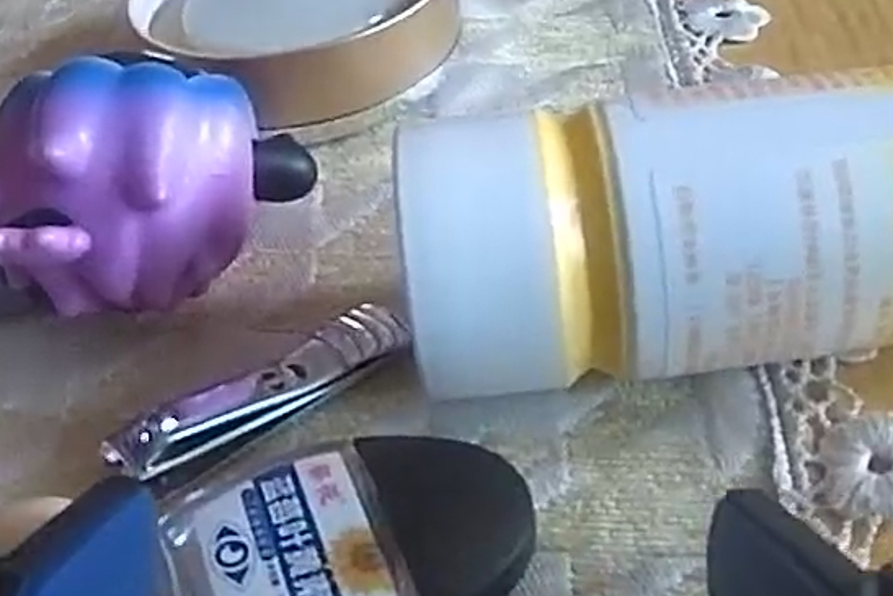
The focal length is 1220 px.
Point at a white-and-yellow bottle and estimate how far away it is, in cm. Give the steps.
Pixel: (769, 219)
Edge pixels: (723, 79), (759, 364)
Size in pixels = sqrt((759 - 723)^2 + (364 - 79)^2) = 287 px
Real size: about 4.3 cm
Distance from the camera = focal length * real size / size in pixels = 1220 * 4.3 / 287 = 18.3 cm
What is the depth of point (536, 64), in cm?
27.8
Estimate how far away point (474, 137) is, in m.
0.179
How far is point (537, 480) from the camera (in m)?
0.184
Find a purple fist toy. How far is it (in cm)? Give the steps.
Pixel: (124, 175)
Edge pixels: (24, 78), (215, 278)
Size in pixels = sqrt((215 - 24)^2 + (278 - 78)^2) = 277 px
Real size: about 4.8 cm
Distance from the camera = focal length * real size / size in pixels = 1220 * 4.8 / 277 = 21.1 cm
